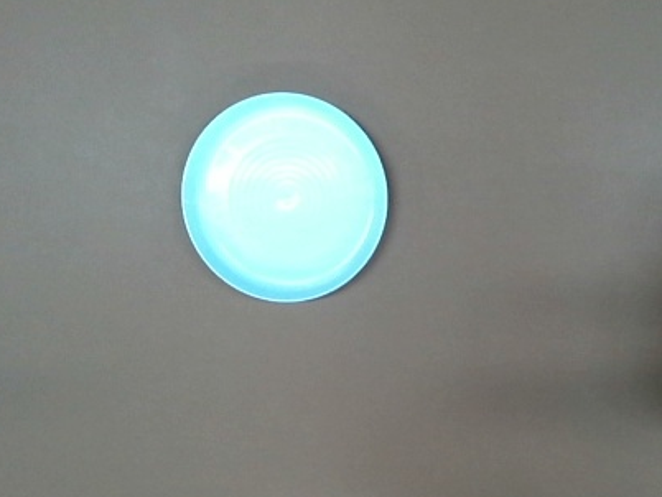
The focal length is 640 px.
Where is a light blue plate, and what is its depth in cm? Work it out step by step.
Pixel: (285, 199)
Edges: (210, 123), (358, 271)
Size in pixels = √((358 − 210)² + (271 − 123)²) = 209 px
Real size ≈ 18.6 cm
Depth = focal length × real size ÷ size in pixels = 640 × 18.6 ÷ 209 = 57.0 cm
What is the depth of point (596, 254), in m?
0.592
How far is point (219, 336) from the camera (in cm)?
60.9
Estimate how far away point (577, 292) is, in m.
0.597
